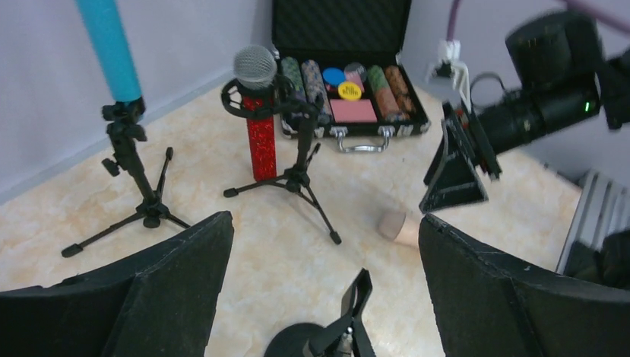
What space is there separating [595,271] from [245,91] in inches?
22.48

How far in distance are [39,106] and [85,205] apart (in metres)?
0.152

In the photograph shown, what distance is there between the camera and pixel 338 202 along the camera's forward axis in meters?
0.562

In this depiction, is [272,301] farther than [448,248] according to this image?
Yes

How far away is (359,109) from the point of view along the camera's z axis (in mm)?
667

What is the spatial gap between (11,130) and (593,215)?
39.39 inches

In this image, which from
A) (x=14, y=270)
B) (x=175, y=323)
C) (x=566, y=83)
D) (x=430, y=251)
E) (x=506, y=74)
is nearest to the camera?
(x=175, y=323)

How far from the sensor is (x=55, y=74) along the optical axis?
46.1 centimetres

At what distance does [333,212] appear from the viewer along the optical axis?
54.9 centimetres

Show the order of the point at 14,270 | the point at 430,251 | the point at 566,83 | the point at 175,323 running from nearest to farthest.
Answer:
the point at 175,323
the point at 430,251
the point at 566,83
the point at 14,270

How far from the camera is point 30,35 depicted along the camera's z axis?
413 mm

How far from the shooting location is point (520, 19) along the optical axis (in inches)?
24.41

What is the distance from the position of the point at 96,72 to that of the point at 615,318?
2.040 ft

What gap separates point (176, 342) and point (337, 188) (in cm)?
48.9

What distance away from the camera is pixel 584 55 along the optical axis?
30.5 cm

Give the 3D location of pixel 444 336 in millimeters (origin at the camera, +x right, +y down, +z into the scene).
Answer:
(47, 57, 116)

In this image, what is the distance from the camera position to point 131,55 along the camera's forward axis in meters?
0.347

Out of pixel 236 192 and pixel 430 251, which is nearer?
pixel 430 251

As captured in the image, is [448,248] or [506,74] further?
[506,74]

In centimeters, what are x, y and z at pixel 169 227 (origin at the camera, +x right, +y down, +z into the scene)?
(-21.6, 7.3, 49.1)

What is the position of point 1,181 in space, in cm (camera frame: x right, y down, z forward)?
(-45.9, 0.4, 48.8)

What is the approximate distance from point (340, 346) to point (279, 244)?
281 millimetres

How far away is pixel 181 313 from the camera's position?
0.325ft
